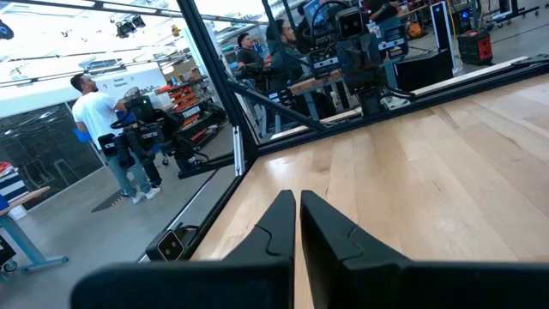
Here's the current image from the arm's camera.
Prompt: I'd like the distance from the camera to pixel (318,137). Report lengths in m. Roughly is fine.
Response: 0.8

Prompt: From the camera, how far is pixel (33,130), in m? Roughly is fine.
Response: 4.6

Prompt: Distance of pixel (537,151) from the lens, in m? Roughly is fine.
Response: 0.4

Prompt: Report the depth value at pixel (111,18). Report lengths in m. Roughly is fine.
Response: 4.8

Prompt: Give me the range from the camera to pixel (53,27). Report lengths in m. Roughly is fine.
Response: 4.7

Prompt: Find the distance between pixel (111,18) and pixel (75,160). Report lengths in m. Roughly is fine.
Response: 2.6

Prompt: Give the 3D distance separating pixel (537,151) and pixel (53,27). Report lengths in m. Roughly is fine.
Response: 6.3

